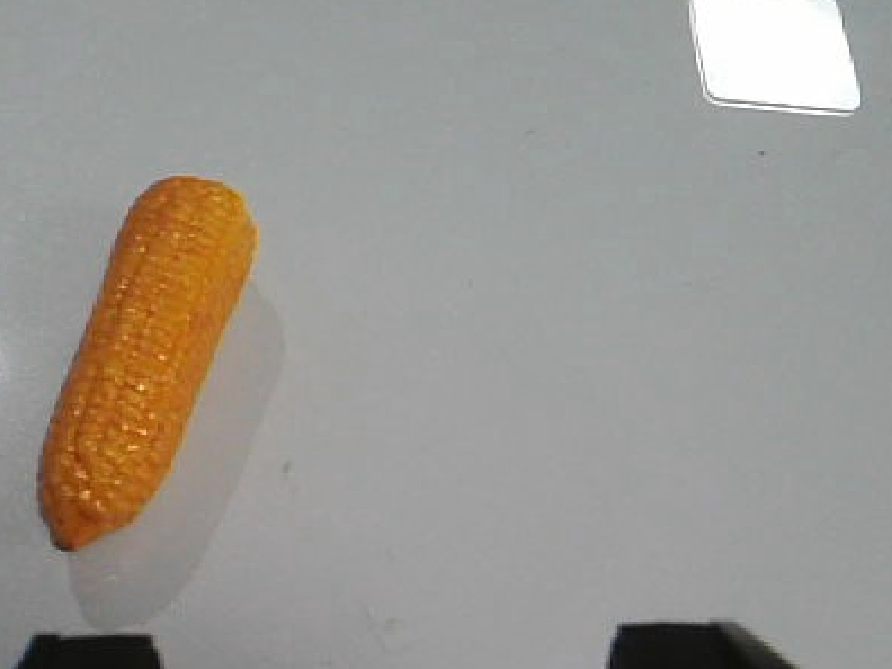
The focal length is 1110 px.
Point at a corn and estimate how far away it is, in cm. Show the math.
Pixel: (183, 246)
Endpoints: (65, 548), (211, 182)
Size in the image = √((211 - 65)² + (548 - 182)²) = 394 px
True size ≈ 13.0 cm
Depth = focal length × true size / size in the image = 1110 × 13.0 / 394 = 36.6 cm
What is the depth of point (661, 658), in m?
0.105
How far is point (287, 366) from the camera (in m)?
0.394
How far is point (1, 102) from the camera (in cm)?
43.9
